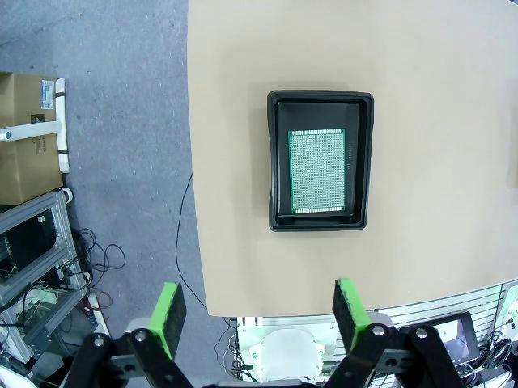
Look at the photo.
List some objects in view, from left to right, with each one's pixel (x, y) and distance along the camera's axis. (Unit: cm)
white pipe: [11, 136], 84.7 cm
cardboard box: [29, 169], 103.2 cm
aluminum frame: [37, 339], 88.6 cm
white pipe: [61, 136], 121.4 cm
white pipe: [102, 327], 155.0 cm
black plastic tray: [287, 110], 38.1 cm
green perforated circuit board: [316, 158], 40.0 cm
black tablet: [456, 331], 61.5 cm

